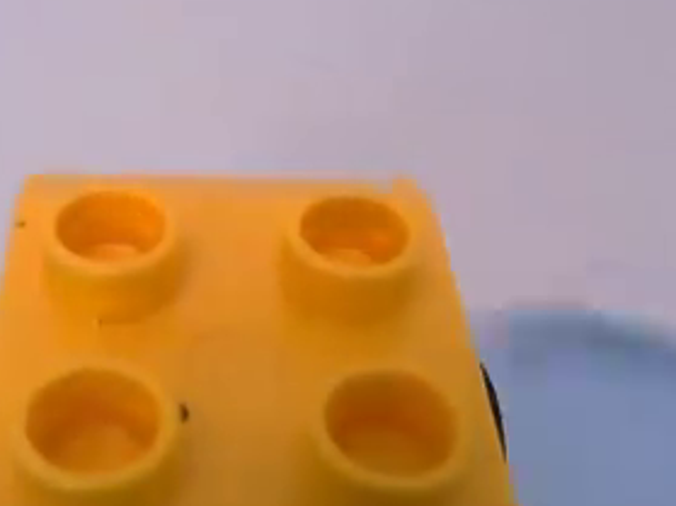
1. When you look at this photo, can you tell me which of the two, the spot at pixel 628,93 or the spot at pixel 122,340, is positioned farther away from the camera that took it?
The spot at pixel 628,93.
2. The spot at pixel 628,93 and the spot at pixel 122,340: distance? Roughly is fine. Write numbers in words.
Two hundred sixty-eight millimetres.
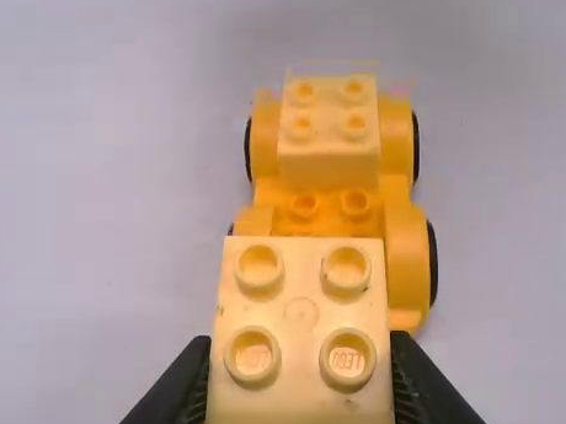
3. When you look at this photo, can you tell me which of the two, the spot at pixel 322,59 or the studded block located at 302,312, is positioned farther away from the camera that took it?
The spot at pixel 322,59.
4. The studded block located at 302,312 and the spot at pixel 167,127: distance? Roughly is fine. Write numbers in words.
One hundred forty-eight millimetres.
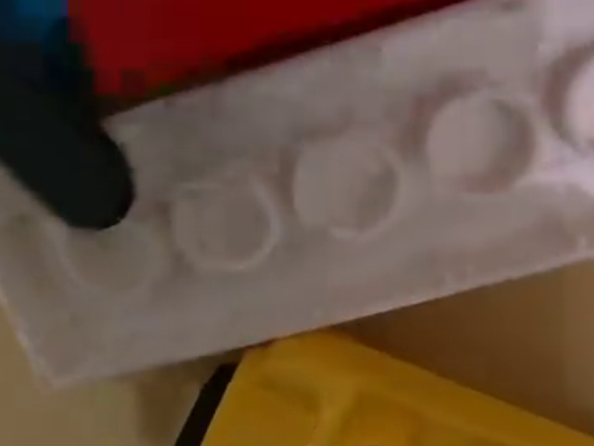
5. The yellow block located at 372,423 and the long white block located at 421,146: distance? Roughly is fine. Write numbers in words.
Thirty-four millimetres.
